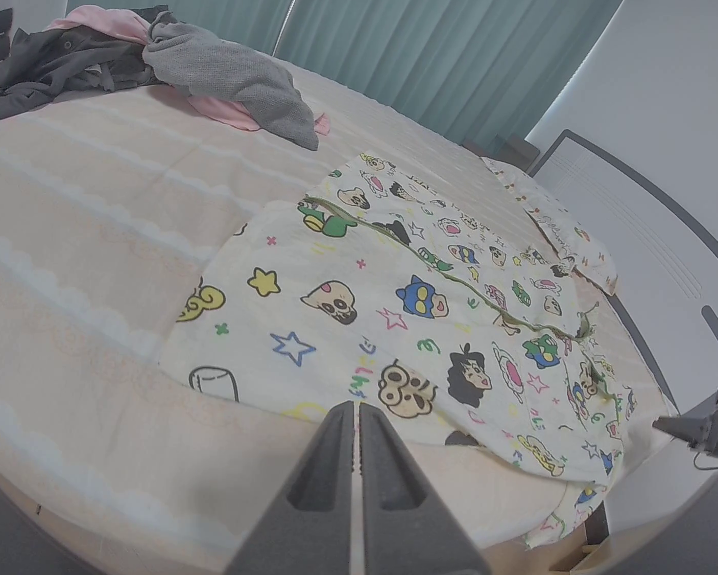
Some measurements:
Question: depth check: the spot at (555, 223) vs the spot at (292, 289), which is farther
Answer: the spot at (555, 223)

Question: Estimate how far from the lens the spot at (484, 323) is. I need it in cm.
Answer: 26.2cm

Question: Give the depth of the spot at (384, 456) relative to the camera. I need it in cm.
Answer: 6.6cm

